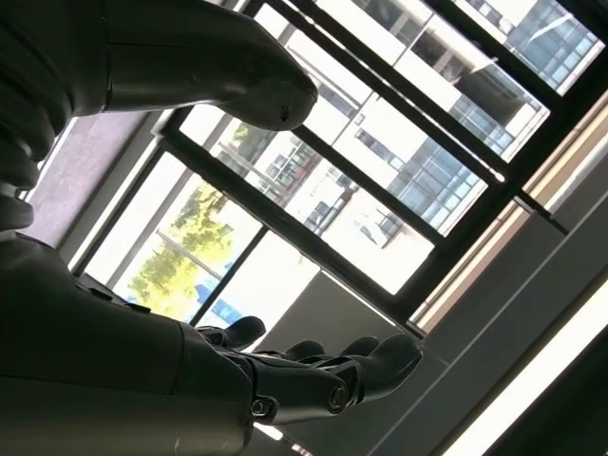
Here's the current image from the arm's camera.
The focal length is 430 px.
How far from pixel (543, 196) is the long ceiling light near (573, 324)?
Approximately 1.32 m.
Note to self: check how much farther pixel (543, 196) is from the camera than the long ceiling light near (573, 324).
Approximately 1.08 m.
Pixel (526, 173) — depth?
Approximately 2.58 m.
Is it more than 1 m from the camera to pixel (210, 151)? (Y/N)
Y.
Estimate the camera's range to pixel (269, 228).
Approximately 2.71 m.
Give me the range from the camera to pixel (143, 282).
Approximately 2.83 m.
